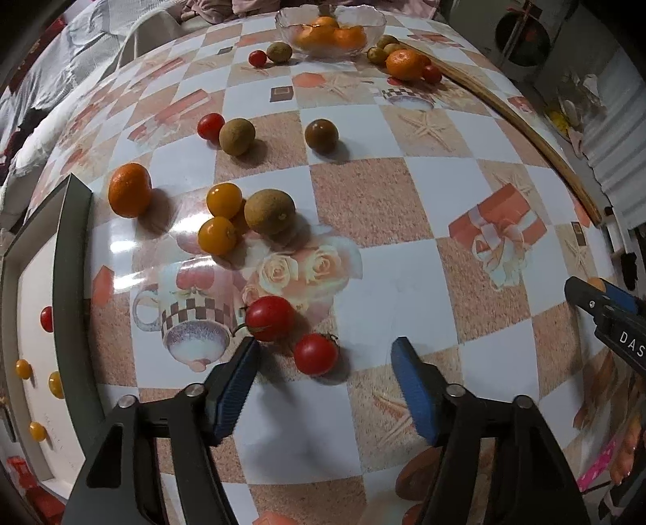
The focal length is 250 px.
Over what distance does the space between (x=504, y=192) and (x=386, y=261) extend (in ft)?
0.399

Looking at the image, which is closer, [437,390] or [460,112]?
[437,390]

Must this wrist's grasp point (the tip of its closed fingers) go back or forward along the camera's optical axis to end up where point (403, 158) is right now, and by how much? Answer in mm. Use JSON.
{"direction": "forward", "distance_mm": 24}

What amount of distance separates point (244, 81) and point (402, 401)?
0.965 feet

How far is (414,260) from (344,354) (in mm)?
65

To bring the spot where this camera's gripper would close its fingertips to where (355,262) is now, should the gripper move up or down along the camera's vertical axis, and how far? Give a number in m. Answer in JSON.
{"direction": "up", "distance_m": 0.042}

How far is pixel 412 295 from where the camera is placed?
0.130m

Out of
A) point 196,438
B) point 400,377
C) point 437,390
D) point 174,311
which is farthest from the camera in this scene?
point 174,311

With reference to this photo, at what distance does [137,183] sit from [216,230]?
0.073 metres

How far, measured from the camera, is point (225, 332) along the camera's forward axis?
0.125 meters

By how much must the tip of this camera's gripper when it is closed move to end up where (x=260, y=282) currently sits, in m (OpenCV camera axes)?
(-0.035, -0.031, 0.001)

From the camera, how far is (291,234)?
0.455 feet

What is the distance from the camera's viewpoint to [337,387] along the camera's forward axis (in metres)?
0.118

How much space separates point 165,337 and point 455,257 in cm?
18.0

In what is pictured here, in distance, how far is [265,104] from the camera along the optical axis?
0.171m

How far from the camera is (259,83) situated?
0.180 meters

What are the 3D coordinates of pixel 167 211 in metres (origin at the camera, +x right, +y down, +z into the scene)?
(-0.110, -0.045, 0.144)

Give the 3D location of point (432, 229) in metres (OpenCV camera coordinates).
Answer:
(0.065, -0.028, 0.140)

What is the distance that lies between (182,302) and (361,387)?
0.364ft

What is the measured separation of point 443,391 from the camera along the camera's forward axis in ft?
0.242

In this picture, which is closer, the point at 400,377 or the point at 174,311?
the point at 400,377

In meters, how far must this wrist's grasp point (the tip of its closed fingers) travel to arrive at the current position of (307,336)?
0.021

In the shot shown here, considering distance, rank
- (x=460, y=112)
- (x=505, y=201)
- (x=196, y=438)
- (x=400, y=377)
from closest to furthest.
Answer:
(x=196, y=438) → (x=400, y=377) → (x=505, y=201) → (x=460, y=112)

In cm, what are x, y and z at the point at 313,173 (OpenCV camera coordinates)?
(-0.7, -6.5, 15.0)

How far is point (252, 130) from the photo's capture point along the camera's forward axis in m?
0.141

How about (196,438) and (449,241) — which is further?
(449,241)

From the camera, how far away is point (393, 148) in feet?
0.514
